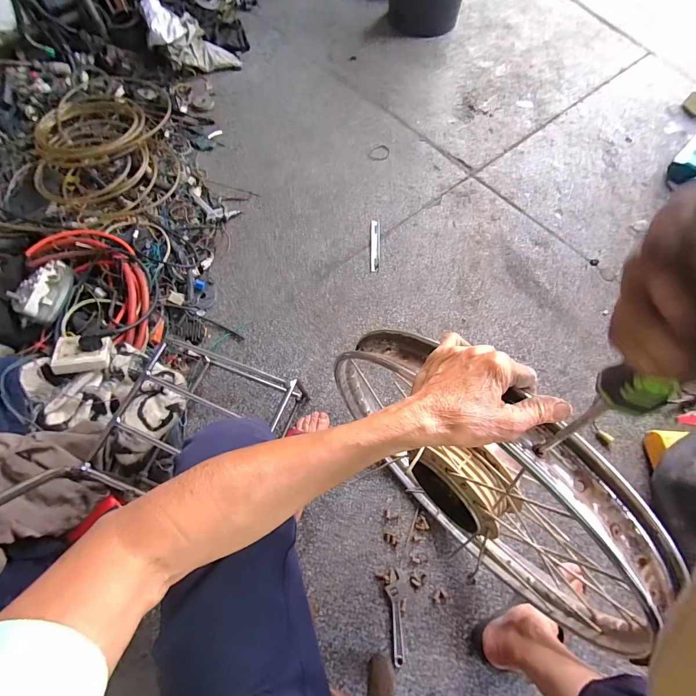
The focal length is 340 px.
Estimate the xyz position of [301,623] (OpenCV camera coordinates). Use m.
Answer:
(-0.049, 0.286, 0.349)

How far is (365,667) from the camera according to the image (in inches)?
23.28

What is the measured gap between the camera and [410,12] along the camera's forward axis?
51.24 inches

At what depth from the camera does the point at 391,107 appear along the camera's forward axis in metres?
1.14

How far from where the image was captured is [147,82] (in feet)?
3.68

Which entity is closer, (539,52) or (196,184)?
(196,184)

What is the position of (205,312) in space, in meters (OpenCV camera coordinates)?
(-0.347, -0.085, 0.813)

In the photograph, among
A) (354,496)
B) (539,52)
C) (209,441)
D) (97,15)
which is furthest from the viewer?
(539,52)

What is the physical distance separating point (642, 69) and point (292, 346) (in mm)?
1658

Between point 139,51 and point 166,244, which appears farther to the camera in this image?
point 139,51

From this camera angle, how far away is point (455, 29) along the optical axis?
1344 mm

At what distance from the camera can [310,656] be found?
0.36 m

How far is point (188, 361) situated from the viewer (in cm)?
77.3

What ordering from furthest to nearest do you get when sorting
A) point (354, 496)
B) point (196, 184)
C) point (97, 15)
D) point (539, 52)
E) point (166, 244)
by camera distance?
point (539, 52)
point (97, 15)
point (196, 184)
point (166, 244)
point (354, 496)

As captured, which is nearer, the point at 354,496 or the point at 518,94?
the point at 354,496

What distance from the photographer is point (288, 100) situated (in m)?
1.15

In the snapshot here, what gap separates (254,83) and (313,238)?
2.432 feet

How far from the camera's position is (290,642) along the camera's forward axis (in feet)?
1.10

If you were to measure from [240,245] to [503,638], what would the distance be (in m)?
0.99

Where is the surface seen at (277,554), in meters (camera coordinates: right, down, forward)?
(-0.064, 0.187, 0.303)

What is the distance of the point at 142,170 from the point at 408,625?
49.87 inches

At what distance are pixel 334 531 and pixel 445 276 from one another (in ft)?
2.16

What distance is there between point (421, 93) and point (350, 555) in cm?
141.8
